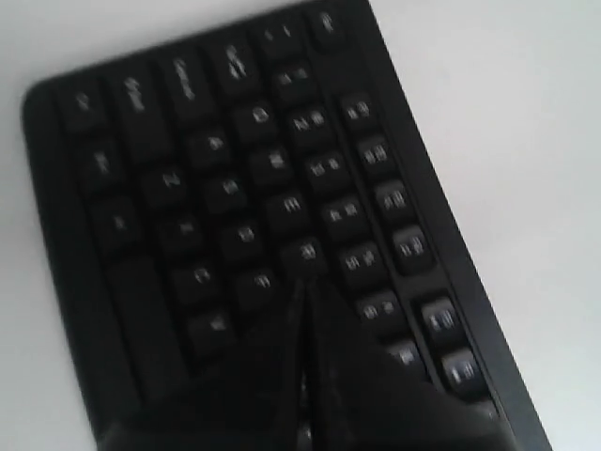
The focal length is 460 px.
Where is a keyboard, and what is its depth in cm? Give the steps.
Pixel: (223, 163)
Edge pixels: (67, 334), (452, 217)
Apparent size = √((452 - 67)² + (334 - 217)²) = 402 px
Actual size ≈ 14.5 cm
Distance = focal length × actual size / apparent size = 460 × 14.5 / 402 = 16.6 cm
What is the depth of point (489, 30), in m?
0.20
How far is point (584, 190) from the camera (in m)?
0.19
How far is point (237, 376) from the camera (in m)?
0.07
